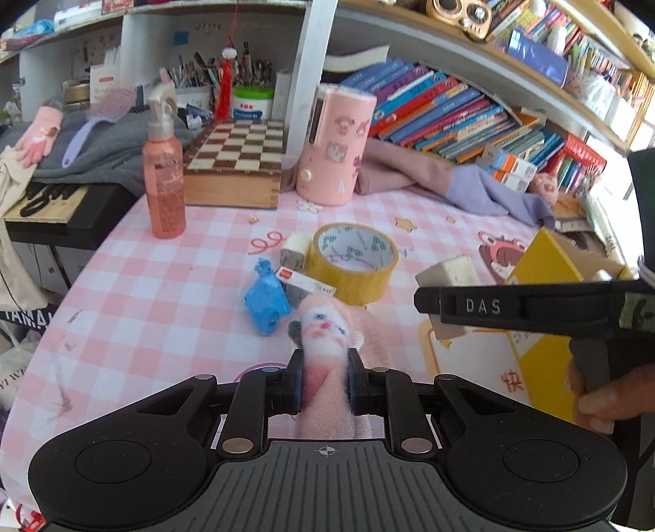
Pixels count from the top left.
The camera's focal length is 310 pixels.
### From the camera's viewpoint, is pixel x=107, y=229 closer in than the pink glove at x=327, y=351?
Nope.

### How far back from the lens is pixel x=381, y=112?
Maybe 0.563m.

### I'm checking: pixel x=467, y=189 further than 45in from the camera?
Nope.

